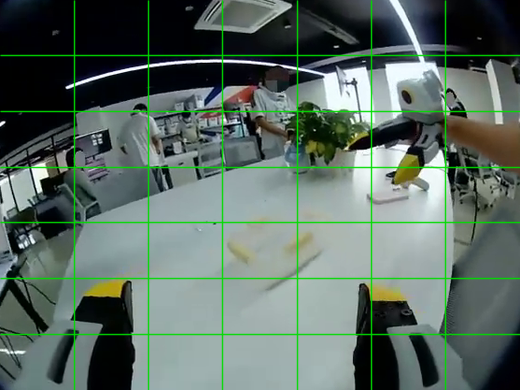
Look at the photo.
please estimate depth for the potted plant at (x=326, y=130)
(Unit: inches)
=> 29.5
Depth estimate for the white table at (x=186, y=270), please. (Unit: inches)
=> 14.7
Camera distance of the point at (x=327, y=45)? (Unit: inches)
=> 157.7
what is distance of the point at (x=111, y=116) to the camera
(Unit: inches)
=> 159.2
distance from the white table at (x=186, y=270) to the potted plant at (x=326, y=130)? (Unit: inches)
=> 27.9
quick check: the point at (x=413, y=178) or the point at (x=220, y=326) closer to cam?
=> point at (x=413, y=178)
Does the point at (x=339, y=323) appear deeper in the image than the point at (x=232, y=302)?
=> no
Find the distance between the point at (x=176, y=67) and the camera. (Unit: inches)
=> 170.1
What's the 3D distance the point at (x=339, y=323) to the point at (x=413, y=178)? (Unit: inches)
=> 8.6
